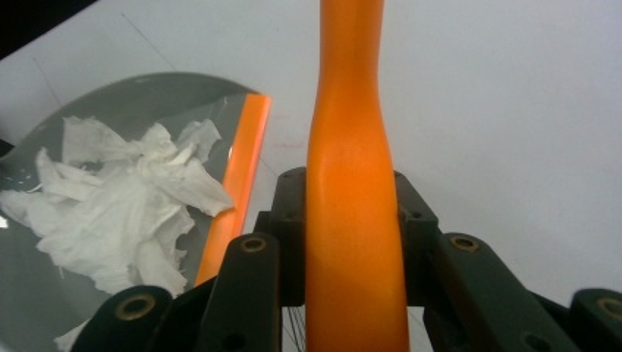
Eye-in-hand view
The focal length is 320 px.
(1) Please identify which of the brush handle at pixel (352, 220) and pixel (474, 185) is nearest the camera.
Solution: That's the brush handle at pixel (352, 220).
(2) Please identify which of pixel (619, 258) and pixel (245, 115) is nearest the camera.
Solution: That's pixel (619, 258).
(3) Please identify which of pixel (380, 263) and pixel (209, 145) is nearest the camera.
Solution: That's pixel (380, 263).
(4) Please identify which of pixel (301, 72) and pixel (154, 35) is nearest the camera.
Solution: That's pixel (301, 72).
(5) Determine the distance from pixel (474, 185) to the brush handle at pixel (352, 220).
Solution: That's roughly 120 millimeters.
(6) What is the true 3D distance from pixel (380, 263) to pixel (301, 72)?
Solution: Somewhere around 185 millimeters.
